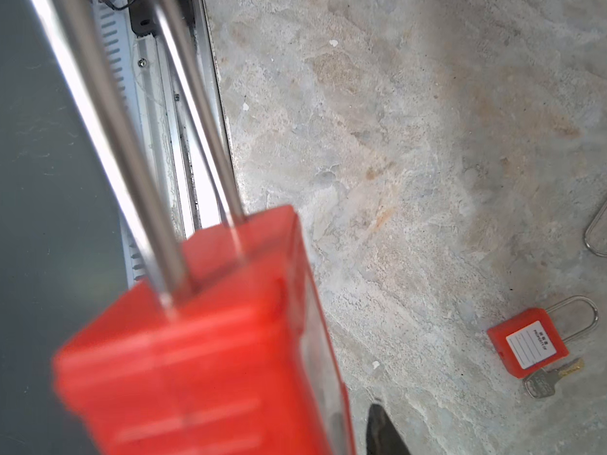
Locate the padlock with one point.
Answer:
(203, 380)

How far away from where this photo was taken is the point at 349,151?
0.330 meters

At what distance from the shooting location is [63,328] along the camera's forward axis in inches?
13.74

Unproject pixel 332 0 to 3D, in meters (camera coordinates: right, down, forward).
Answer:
(0.030, -0.224, 0.354)

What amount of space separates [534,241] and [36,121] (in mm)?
541

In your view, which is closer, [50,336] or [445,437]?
[445,437]

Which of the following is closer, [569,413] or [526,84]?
[569,413]

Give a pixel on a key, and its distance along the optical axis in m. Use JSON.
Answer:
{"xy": [542, 384], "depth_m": 0.275}

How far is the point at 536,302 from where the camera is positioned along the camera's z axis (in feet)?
0.940

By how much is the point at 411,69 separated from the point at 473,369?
0.902ft

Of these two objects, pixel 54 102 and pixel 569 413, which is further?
pixel 54 102

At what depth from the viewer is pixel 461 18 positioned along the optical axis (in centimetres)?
32.9

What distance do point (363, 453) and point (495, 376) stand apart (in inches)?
5.31

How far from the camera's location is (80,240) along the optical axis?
1.177 feet

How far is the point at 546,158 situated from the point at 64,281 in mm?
499

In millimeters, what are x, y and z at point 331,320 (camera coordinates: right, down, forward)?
(27, 85, 312)

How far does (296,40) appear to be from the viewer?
0.355 metres

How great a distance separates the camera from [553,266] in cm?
28.8

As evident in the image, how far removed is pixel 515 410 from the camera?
27.8 cm
